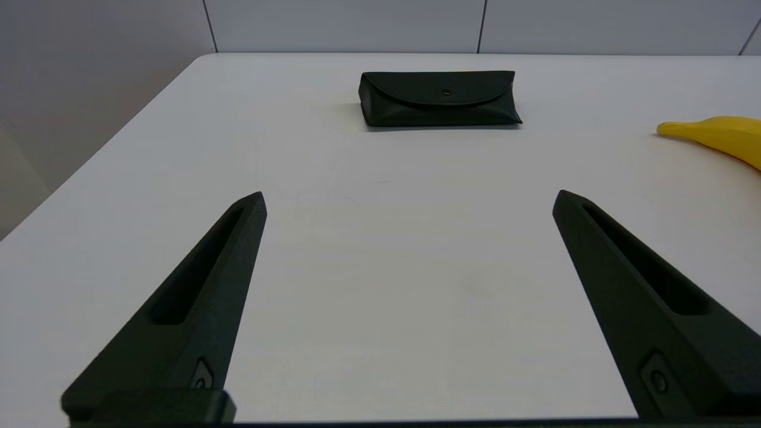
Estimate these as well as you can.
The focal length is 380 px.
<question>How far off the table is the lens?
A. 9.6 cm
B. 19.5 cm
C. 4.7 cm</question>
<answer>B.</answer>
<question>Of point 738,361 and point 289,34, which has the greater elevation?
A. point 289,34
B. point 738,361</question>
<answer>B.</answer>
